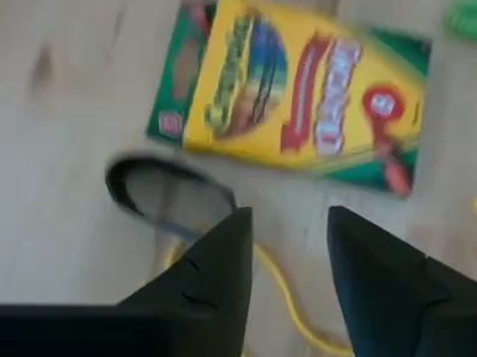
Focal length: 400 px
How much distance separates the camera from the yellow-and-green crayon box, in centimetres? -> 16.7 cm
The yellow-and-green crayon box — how long is it, in centimetres? -> 11.3 cm
